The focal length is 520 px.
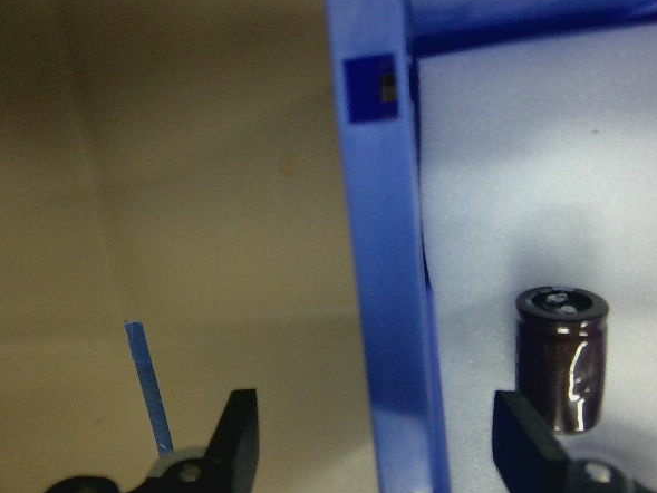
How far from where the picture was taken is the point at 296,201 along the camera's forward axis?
22.6 centimetres

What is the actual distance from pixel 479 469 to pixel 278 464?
0.103 m

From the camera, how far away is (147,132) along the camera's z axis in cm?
22.8

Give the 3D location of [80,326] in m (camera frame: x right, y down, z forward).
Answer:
(-0.126, 0.041, 0.263)

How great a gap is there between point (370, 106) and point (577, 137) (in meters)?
0.127

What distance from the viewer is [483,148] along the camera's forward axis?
183mm

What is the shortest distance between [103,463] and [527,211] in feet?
0.846

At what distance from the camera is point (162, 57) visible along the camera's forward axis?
21.8cm

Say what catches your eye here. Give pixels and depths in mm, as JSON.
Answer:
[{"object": "blue plastic battery box", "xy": [386, 302], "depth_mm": 90}]

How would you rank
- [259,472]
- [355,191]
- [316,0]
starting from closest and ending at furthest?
1. [355,191]
2. [316,0]
3. [259,472]

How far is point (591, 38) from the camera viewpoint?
0.557 feet

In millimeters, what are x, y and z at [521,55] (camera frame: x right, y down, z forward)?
(65, -64, 174)

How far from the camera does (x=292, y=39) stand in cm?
20.8

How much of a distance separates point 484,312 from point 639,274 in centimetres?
5.6

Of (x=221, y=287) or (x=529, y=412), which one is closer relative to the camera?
(x=529, y=412)

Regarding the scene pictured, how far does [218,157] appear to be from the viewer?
0.227 meters

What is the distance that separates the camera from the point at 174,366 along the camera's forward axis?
0.260 m

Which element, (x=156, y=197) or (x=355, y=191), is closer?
(x=355, y=191)
